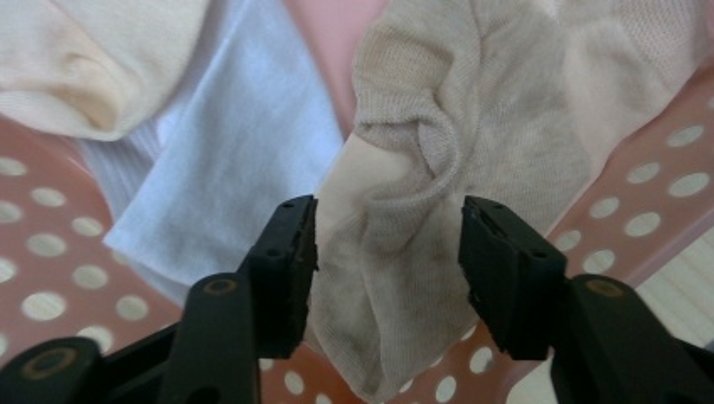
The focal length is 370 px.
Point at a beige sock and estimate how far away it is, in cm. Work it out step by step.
Position in the image: (507, 86)
Opposite edges: (360, 47), (554, 219)
Apparent size = √((554 − 360)² + (219 − 47)²) = 259 px
True size ≈ 8.7 cm
Depth = focal length × true size ÷ apparent size = 370 × 8.7 ÷ 259 = 12.4 cm
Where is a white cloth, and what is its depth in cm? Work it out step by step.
Position in the image: (241, 140)
Opposite edges: (121, 252), (305, 51)
Apparent size = √((305 − 121)² + (252 − 51)²) = 273 px
True size ≈ 8.1 cm
Depth = focal length × true size ÷ apparent size = 370 × 8.1 ÷ 273 = 11.0 cm
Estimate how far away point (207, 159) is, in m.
0.106
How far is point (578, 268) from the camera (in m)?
0.108
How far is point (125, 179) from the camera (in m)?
0.129
